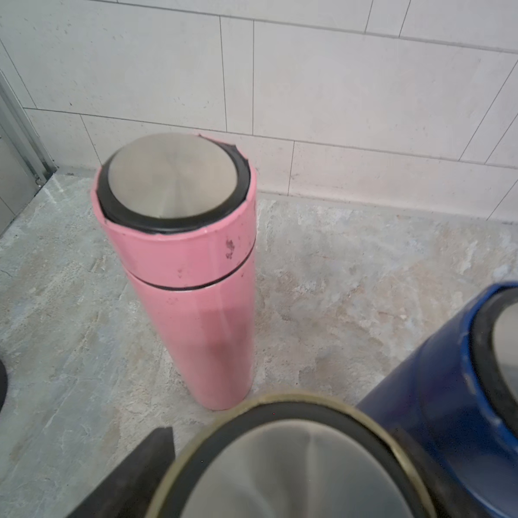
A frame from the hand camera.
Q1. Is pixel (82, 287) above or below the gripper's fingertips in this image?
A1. Above.

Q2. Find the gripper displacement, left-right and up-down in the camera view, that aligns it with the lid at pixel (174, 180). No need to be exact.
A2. 0.04 m to the left, 0.07 m up.

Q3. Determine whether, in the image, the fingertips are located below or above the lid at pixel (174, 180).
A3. Below.

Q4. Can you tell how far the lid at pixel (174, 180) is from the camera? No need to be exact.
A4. About 0.11 m.

